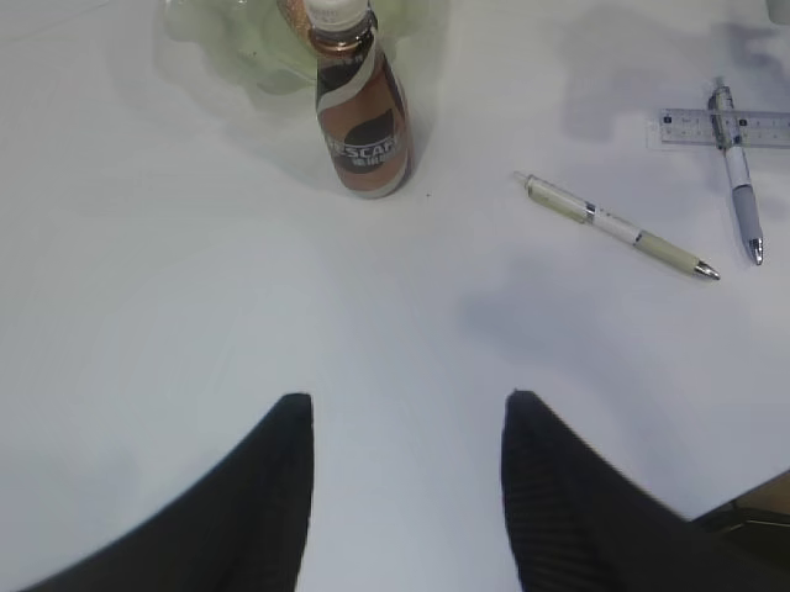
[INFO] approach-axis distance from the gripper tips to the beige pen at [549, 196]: 31 centimetres
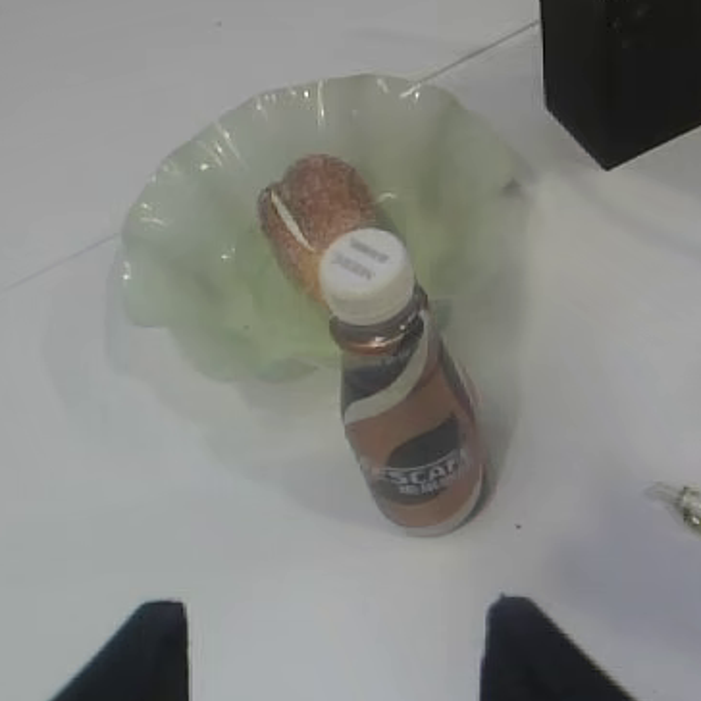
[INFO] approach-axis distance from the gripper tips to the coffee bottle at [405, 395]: 24 centimetres
